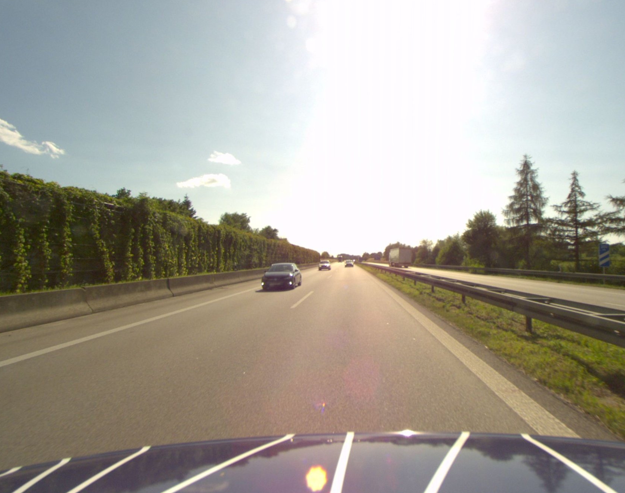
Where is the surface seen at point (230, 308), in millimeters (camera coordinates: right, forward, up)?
(-2883, 12809, -2295)

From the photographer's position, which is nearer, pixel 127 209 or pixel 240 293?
pixel 127 209

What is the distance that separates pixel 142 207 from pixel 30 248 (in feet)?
18.2

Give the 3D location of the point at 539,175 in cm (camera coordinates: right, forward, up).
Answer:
(2410, 3375, 753)

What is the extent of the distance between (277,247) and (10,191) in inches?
1455

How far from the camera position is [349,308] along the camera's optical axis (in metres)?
11.1

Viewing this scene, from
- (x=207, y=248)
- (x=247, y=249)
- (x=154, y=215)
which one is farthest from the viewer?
(x=247, y=249)

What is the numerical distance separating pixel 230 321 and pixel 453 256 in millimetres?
55211

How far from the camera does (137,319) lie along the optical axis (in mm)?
11051

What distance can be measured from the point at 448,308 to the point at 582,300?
23.3ft

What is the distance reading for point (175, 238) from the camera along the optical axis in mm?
20407

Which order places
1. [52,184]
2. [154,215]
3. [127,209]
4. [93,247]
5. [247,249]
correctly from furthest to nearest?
[247,249], [154,215], [127,209], [93,247], [52,184]

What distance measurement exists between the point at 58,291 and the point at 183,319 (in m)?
5.44

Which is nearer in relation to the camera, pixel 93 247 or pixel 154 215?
pixel 93 247

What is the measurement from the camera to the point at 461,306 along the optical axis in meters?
9.94

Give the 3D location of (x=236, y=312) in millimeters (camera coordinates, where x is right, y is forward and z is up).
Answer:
(-2436, 11620, -2231)

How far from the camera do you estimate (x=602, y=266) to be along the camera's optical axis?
64.8ft

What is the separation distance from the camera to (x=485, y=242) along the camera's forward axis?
41.7 m

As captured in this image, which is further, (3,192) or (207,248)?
(207,248)

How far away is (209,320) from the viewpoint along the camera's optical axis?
10262 mm

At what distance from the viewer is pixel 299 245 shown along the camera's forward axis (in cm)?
6833

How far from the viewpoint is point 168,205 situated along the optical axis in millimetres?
75021

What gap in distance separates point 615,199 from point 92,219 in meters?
26.8
